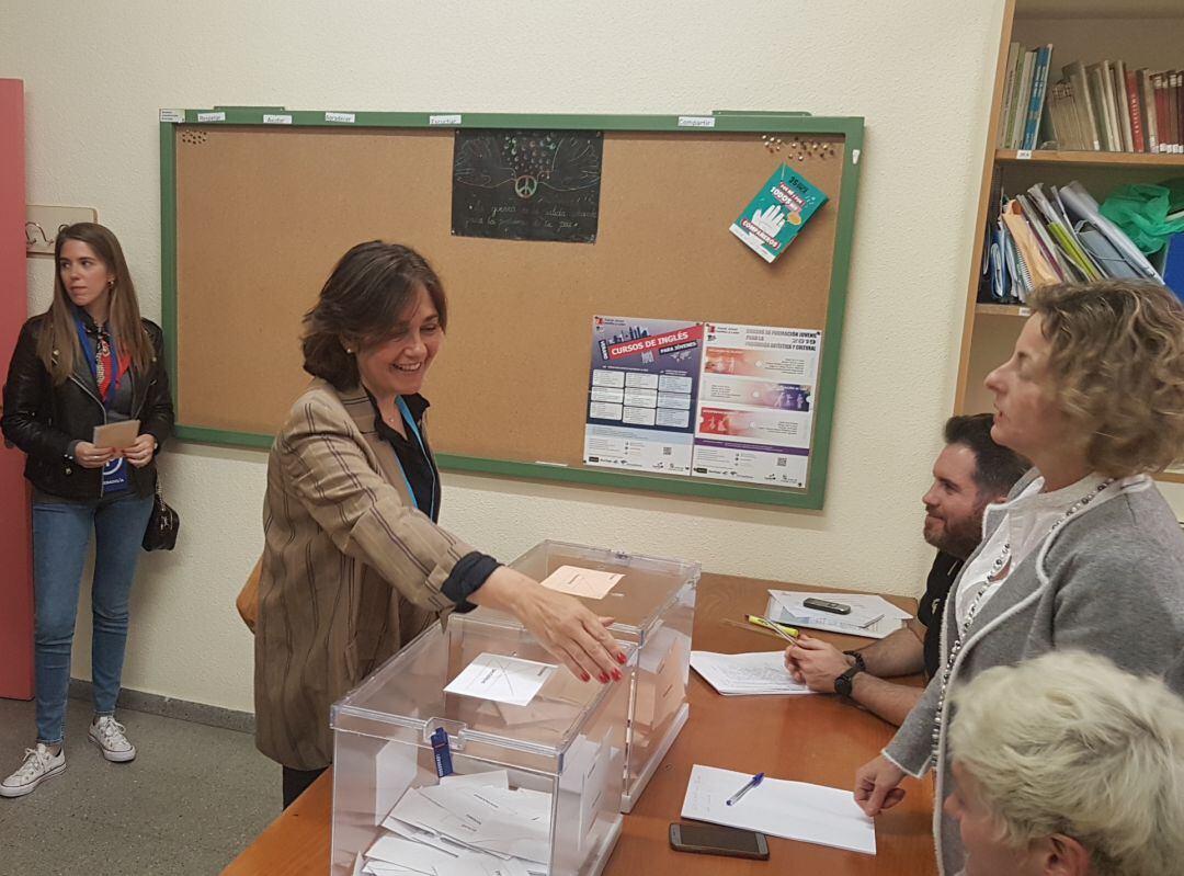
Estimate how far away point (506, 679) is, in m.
1.243
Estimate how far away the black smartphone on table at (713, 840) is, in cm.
127.6
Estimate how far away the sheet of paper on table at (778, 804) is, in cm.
137.6
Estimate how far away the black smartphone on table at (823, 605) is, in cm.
232.8
